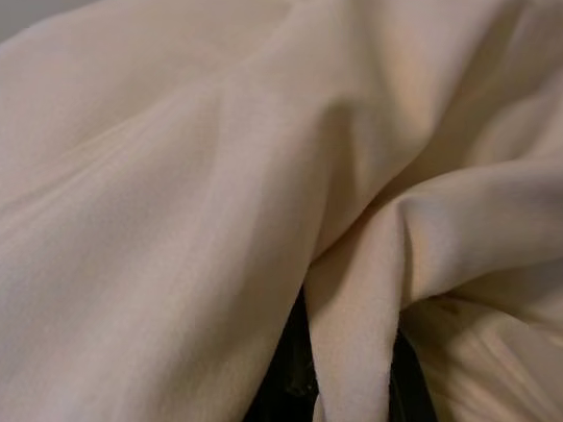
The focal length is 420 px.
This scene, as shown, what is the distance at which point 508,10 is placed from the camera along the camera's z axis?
0.106 meters

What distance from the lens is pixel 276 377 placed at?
0.065 meters

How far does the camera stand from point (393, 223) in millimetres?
76

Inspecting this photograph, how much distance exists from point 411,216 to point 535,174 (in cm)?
3.0

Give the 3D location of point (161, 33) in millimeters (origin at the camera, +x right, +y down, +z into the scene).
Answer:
(-31, -46, 106)

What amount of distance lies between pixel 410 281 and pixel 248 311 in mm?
32

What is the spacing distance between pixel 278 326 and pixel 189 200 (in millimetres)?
25

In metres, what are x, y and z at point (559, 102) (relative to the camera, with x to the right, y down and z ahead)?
(0.072, -0.028, 0.114)

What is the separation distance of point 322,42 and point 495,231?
53mm

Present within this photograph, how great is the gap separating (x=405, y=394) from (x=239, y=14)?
100 mm

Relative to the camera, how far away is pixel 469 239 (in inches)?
3.12

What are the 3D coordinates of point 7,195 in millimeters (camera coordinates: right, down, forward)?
(-53, -3, 80)

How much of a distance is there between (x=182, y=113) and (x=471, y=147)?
0.068 metres

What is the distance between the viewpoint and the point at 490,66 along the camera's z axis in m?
0.104

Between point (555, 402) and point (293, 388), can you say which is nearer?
point (293, 388)

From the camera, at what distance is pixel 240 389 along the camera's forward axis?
62 millimetres

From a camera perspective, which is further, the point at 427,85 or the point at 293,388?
the point at 427,85

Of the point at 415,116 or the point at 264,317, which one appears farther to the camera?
the point at 415,116

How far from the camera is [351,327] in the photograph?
6.7 cm

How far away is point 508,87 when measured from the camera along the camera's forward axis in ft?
0.357

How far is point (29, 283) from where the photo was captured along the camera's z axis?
66 millimetres
